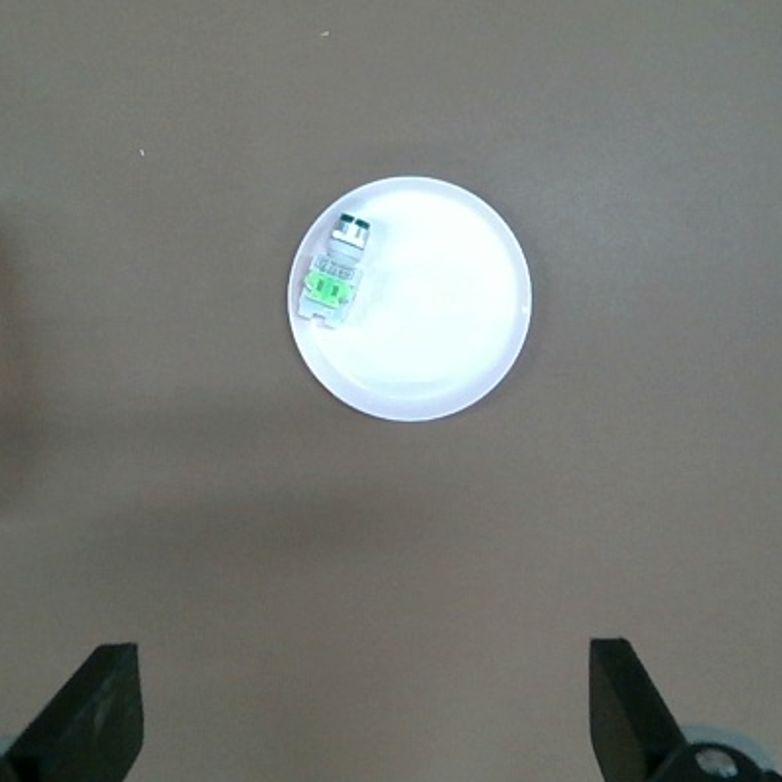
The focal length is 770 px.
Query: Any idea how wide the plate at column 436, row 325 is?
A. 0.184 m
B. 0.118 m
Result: A. 0.184 m
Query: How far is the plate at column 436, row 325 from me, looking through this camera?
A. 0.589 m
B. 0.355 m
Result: A. 0.589 m
